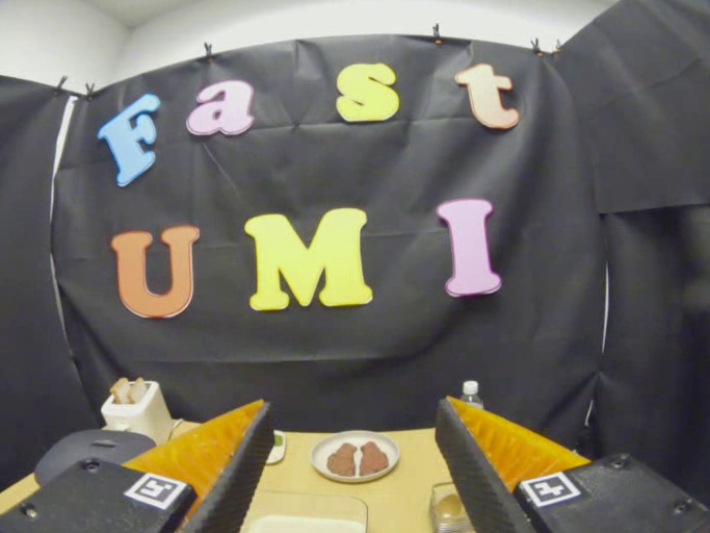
Please compute the straight-line distance between the small chopstick holder @ [451, 509] and the white toaster @ [138, 405]. In centimeters, please.
69.4 cm.
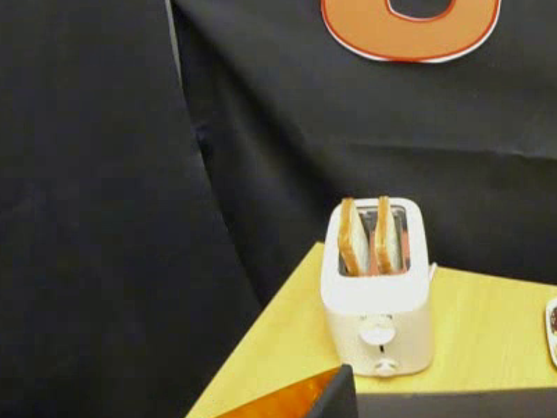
Please compute the straight-line distance between the toaster @ [379, 285] and the surface at [153, 38]. In centimeters, please.
61.2 cm.
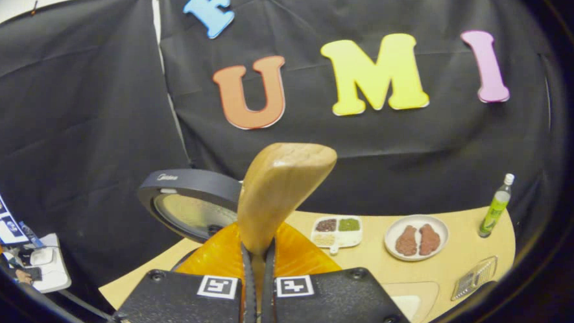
Please compute the straight-line distance between the light wooden spoon @ [283, 192] and the surface at [213, 181]. In centimeters, please.
16.4 cm.
